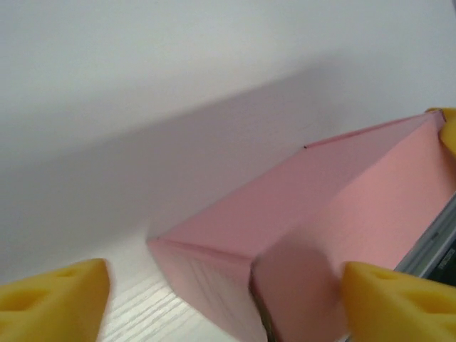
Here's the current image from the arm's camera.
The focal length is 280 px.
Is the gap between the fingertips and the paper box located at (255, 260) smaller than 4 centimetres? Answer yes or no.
Yes
